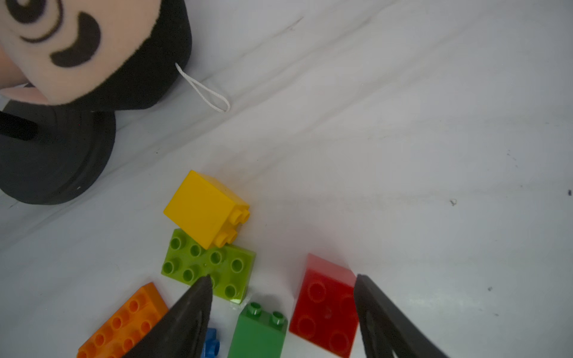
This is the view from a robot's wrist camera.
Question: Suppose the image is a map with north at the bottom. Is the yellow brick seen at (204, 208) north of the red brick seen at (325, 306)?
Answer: No.

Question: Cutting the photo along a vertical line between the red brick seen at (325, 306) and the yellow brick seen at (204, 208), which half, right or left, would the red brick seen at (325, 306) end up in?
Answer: Right.

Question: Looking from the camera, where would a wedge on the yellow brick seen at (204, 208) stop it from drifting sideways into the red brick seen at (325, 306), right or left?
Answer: Right.

